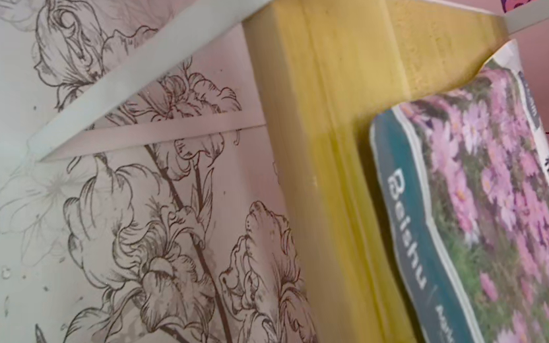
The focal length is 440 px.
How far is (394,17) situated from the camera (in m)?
0.147

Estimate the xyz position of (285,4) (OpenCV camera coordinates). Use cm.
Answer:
(0.3, -3.8, 10.6)

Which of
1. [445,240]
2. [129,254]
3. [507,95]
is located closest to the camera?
[445,240]

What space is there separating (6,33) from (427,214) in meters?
0.209

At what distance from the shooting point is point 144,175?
255mm

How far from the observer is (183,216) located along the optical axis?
10.60 inches

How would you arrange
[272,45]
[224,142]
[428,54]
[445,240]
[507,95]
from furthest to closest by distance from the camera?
[224,142]
[507,95]
[428,54]
[445,240]
[272,45]

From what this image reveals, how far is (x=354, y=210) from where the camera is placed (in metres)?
0.111

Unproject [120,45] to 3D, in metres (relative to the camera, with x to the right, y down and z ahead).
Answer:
(-0.092, -0.070, 0.256)

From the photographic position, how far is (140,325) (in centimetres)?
24.0

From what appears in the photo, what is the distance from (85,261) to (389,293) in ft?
0.540

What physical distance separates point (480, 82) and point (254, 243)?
7.20 inches

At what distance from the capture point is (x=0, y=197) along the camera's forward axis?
0.658ft

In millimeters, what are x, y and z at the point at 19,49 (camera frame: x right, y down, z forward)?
(-128, -58, 214)

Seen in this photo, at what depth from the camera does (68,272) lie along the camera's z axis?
218 millimetres

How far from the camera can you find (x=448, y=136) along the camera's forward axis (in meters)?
0.137

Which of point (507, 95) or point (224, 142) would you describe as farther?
point (224, 142)

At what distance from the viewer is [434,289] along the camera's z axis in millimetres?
119

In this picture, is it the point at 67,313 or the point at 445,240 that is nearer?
the point at 445,240

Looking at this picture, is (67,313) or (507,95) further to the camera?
(67,313)

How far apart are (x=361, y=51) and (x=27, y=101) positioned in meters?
0.171

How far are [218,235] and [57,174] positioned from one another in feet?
0.342
